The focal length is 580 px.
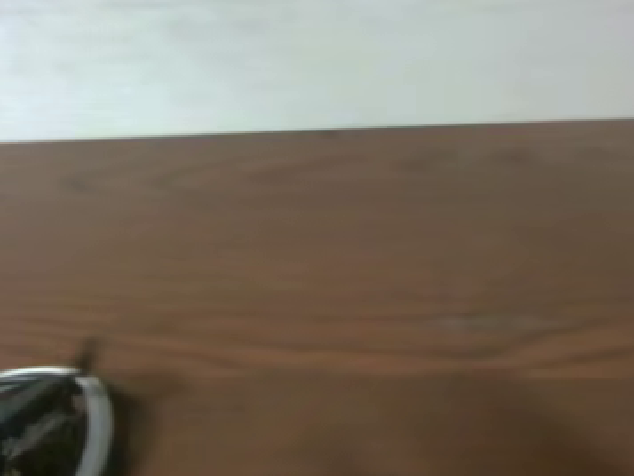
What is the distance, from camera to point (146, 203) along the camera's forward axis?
0.52 m

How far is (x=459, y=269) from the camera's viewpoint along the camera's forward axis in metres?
0.39

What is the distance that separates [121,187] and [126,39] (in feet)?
0.52

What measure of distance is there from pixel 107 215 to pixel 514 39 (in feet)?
1.34

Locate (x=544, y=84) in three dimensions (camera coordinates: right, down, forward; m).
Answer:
(0.228, -0.154, 0.560)

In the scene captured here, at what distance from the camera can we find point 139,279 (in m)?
0.43

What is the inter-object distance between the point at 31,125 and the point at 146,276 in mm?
345

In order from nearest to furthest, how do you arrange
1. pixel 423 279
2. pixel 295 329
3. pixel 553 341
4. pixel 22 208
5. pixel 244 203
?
pixel 553 341
pixel 295 329
pixel 423 279
pixel 244 203
pixel 22 208

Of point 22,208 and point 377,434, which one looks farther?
point 22,208

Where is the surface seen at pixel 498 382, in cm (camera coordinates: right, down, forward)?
(9.8, 7.8, 30.6)

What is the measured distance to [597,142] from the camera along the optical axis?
1.735 ft

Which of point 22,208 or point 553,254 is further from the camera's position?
point 22,208

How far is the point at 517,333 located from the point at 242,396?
16.3cm

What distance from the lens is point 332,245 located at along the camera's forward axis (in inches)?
17.13

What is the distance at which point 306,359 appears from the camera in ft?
1.11

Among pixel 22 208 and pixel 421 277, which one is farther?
pixel 22 208

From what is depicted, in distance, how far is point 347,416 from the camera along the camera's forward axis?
0.30m

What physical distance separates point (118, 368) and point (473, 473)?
21.3 centimetres

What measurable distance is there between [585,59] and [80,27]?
0.50 meters

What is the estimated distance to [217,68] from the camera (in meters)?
0.60

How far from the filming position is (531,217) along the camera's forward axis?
435mm

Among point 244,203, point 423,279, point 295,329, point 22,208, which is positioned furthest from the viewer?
point 22,208

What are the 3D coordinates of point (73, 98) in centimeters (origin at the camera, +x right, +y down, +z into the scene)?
(-26.3, -15.2, 64.0)
